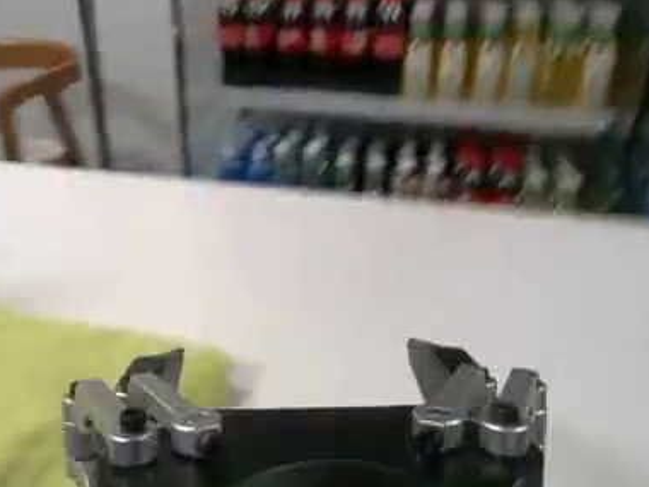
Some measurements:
Q: How far apart, point to point, are pixel column 422, row 46 and pixel column 383, row 253? [metres]
A: 0.9
Q: Tell me the distance between the camera and pixel column 383, row 253. [metres]
A: 0.5
Q: Is pixel column 566, row 122 at less than 2.7 m from the camera? Reply YES or NO.
A: YES
Q: How far off is pixel column 350, row 245 from whoever took this picture? [metres]
A: 0.5
